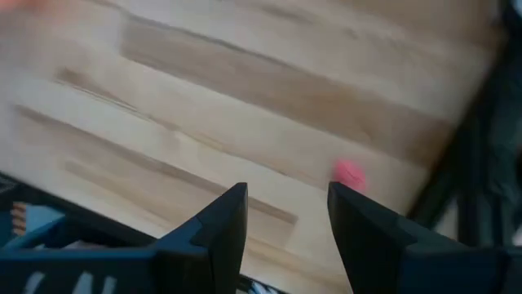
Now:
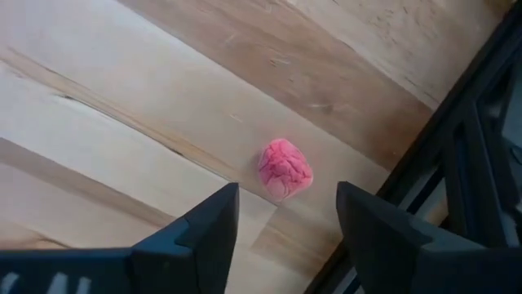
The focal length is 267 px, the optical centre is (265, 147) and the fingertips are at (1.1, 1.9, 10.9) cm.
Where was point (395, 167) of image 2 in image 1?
[431, 166]
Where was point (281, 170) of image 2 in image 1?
[345, 178]
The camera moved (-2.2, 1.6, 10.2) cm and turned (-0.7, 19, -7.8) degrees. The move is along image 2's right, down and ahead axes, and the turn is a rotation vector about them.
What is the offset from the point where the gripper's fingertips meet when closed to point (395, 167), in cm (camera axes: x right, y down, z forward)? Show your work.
In image 1: (431, 166)
Lens distortion: small
Corrected for the turn = (431, 166) rotated by (0.7, -19, 7.8) degrees = (323, 174)
Disparity in x = 323 - 395 = -72 px
Pixels from centre = 323 - 265 = 58 px
Depth = (focal length × move right - pixels from centre × move ahead) / disparity = (267 × (-2.2) - 58 × 10.2) / (-72) = (-587.4 - 591.6) / (-72) = -1179 / (-72) = 16.4 cm
Right of the camera = (x - centre x) × depth / focal length = (395 - 265) × 16.4 / 267 = 8.0 cm
Down from the camera = (y - centre y) × depth / focal length = (167 - 147) × 16.4 / 267 = 1.2 cm
From the fingertips = (right, down, depth) - fingertips = (8.0, 1.2, 16.4) - (1.1, 1.9, 10.9) = (6.9, -0.7, 5.5) cm
If I closed now, would that point be between the fingertips? no
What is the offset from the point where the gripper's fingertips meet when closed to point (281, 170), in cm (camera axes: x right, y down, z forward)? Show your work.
In image 1: (345, 178)
Lens distortion: small
Corrected for the turn = (345, 178) rotated by (0.7, -19, 7.8) degrees = (250, 178)
Disparity in x = 250 - 281 = -31 px
Pixels from centre = 250 - 265 = -15 px
Depth = (focal length × move right - pixels from centre × move ahead) / disparity = (267 × (-2.2) - (-15) × 10.2) / (-31) = (-587.4 - (-153)) / (-31) = -434.4 / (-31) = 14.0 cm
Right of the camera = (x - centre x) × depth / focal length = (281 - 265) × 14.0 / 267 = 0.8 cm
Down from the camera = (y - centre y) × depth / focal length = (170 - 147) × 14.0 / 267 = 1.2 cm
From the fingertips = (right, down, depth) - fingertips = (0.8, 1.2, 14.0) - (1.1, 1.9, 10.9) = (-0.3, -0.7, 3.1) cm
If I closed now, would that point be between the fingertips? no
